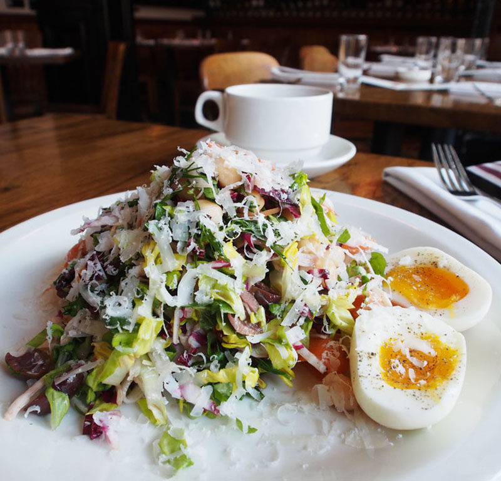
From the viewpoint of this photo, the white coffee cup is 0.600 meters away.
From where the picture was taken, the white saucer is about 0.592 meters away.
In the comparison between pixel <395, 195> and pixel <228, 252>, the closer to the camera is pixel <228, 252>.
